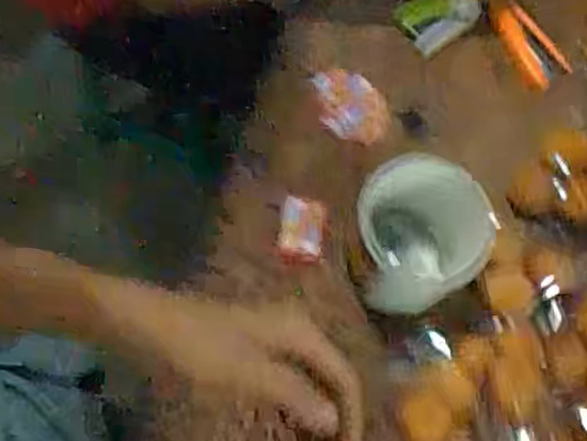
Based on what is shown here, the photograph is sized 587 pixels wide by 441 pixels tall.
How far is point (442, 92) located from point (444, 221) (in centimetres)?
18.9

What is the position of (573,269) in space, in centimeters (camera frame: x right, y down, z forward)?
(26.8, 4.7, 70.1)

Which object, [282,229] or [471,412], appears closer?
[471,412]

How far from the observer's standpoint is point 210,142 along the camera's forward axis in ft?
2.60

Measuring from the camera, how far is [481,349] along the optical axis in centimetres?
70.0

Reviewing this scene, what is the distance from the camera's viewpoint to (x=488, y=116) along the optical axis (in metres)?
0.87

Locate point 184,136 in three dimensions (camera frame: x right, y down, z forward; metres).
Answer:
(-0.117, -0.090, 0.790)

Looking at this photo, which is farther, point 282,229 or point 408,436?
point 282,229

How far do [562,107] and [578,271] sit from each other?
25.0 cm

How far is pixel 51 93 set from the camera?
72.9 centimetres

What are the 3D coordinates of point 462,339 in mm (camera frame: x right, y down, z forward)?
(162, 113, 702)

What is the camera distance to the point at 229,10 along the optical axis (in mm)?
766

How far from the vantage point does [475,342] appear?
70.2cm

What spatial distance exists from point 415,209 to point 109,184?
0.31 meters

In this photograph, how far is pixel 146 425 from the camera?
663 mm

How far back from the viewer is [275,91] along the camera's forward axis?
0.78 m

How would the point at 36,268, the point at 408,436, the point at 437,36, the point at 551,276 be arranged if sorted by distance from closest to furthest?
the point at 36,268, the point at 408,436, the point at 551,276, the point at 437,36

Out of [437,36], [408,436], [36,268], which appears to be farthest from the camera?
[437,36]

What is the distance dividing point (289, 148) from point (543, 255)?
286 mm

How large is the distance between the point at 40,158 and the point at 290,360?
1.381 feet

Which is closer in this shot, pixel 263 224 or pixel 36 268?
pixel 36 268

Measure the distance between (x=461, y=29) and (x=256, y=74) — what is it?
232 millimetres

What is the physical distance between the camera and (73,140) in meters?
0.74
